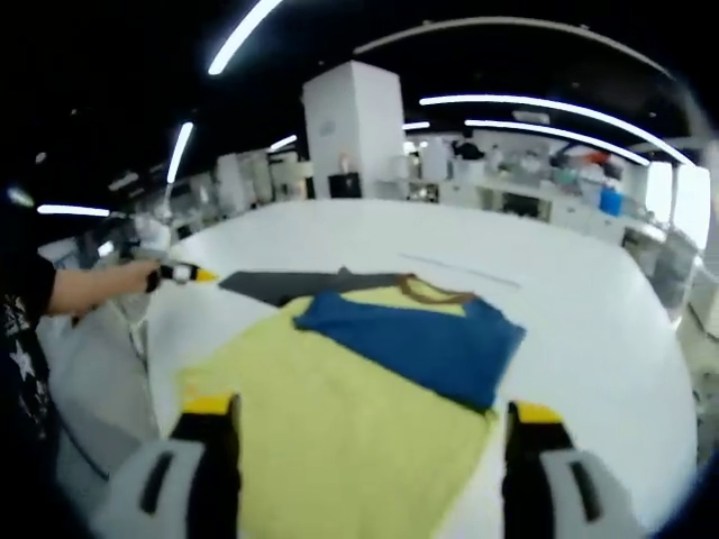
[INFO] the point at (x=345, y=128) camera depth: 242.2 cm
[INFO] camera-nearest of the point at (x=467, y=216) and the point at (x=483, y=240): the point at (x=483, y=240)
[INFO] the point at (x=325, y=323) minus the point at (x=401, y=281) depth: -8.7 cm
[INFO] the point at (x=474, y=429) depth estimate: 17.8 cm
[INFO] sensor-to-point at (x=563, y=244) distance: 55.6 cm
